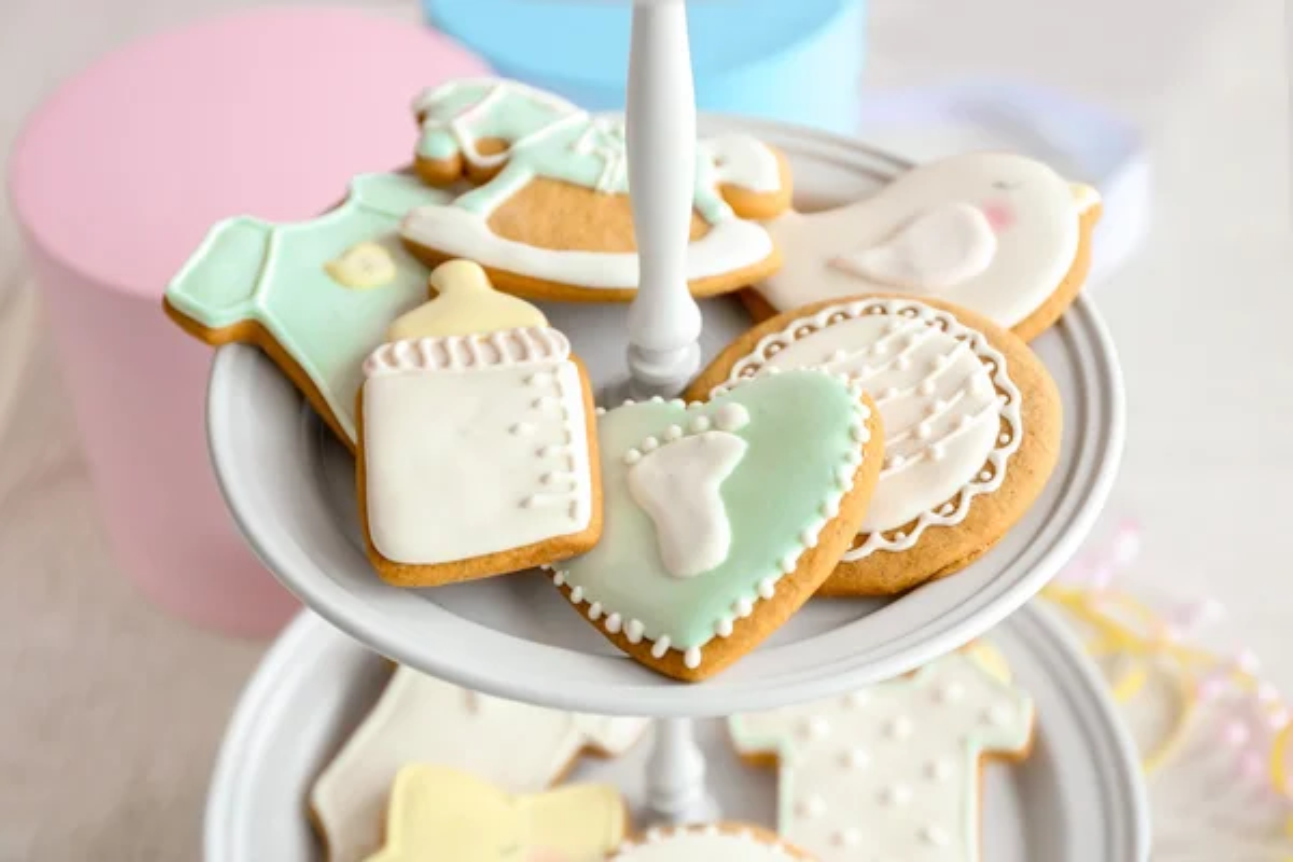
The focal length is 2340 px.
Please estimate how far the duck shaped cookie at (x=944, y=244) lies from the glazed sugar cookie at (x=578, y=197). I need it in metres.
It comes to 0.092 metres.
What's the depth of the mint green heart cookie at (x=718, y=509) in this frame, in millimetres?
It's roughly 524 millimetres from the lens.
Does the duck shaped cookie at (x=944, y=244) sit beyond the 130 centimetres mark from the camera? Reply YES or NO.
NO
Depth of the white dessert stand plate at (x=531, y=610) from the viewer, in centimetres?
Close to 53.3 centimetres.
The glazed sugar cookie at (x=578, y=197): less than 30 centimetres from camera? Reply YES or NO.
NO
